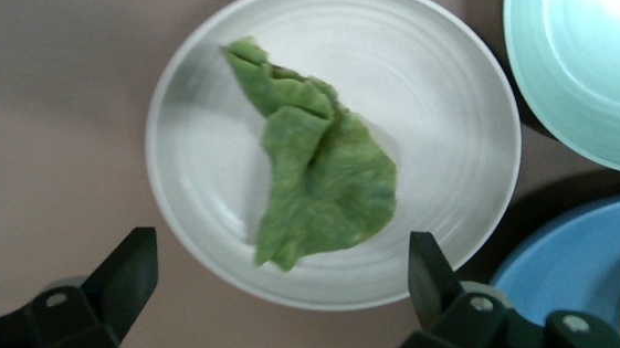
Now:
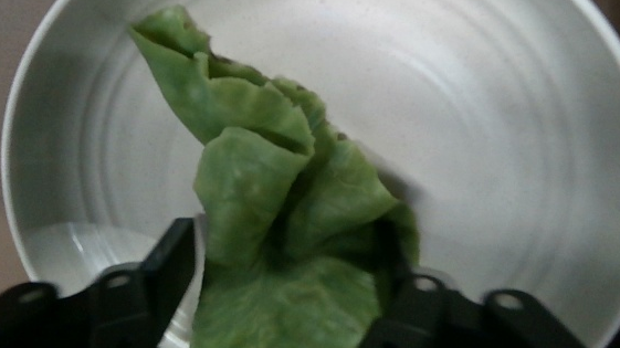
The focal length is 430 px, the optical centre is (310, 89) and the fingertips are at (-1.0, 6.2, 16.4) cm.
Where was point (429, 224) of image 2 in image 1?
[400, 162]
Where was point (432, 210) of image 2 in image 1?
[402, 153]
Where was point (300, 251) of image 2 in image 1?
[323, 179]
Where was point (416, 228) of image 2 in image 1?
[393, 164]
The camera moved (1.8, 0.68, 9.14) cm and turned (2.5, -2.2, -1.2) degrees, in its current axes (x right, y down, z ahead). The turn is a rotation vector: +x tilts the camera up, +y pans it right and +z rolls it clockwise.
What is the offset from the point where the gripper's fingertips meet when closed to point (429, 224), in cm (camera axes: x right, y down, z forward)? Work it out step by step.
Match in image 1: (400, 162)
Lens distortion: small
With the camera's turn undone = (400, 162) rotated by (-2.5, 2.2, 1.2) degrees = (416, 184)
Disparity in y = 184 - 224 = -40 px
Pixels from centre = 184 - 89 = 95 px
Depth = (focal length × move down - pixels from centre × move ahead) / disparity = (430 × 0.68 - 95 × 9.14) / (-40) = (292.4 - 868.3) / (-40) = -575.9 / (-40) = 14.4 cm
Right of the camera = (x - centre x) × depth / focal length = (429 - 310) × 14.4 / 430 = 4.0 cm
Down from the camera = (y - centre y) × depth / focal length = (224 - 89) × 14.4 / 430 = 4.5 cm
Offset = (right, down, depth) - fingertips = (4.0, 4.5, 14.4) - (-1.0, 6.2, 16.4) = (5.0, -1.7, -2.0) cm
Is that point where the fingertips would close? no
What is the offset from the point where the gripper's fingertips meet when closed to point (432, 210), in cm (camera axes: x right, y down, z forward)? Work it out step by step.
Match in image 1: (402, 153)
Lens distortion: small
With the camera's turn undone = (402, 153) rotated by (-2.5, 2.2, 1.2) degrees = (419, 175)
Disparity in y = 175 - 210 = -35 px
Pixels from centre = 175 - 89 = 86 px
Depth = (focal length × move down - pixels from centre × move ahead) / disparity = (430 × 0.68 - 86 × 9.14) / (-35) = (292.4 - 786.04) / (-35) = -493.64 / (-35) = 14.1 cm
Right of the camera = (x - centre x) × depth / focal length = (432 - 310) × 14.1 / 430 = 4.0 cm
Down from the camera = (y - centre y) × depth / focal length = (210 - 89) × 14.1 / 430 = 4.0 cm
Offset = (right, down, depth) - fingertips = (4.0, 4.0, 14.1) - (-1.0, 6.2, 16.4) = (5.0, -2.2, -2.3) cm
Is that point where the fingertips would close? no
